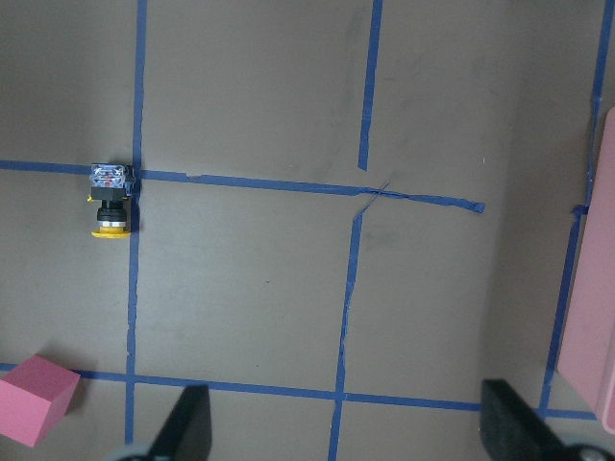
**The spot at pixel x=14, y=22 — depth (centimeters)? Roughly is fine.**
It's about 46 cm away.

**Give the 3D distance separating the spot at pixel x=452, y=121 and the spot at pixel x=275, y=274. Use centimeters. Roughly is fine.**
Straight line: 25 cm.

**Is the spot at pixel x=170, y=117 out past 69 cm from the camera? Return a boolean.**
False

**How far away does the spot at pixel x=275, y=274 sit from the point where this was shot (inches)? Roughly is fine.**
The camera is 19 in from the spot at pixel x=275, y=274.

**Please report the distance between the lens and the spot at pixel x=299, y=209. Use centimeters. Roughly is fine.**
48 cm from the camera.

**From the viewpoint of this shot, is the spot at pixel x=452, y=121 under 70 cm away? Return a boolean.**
True

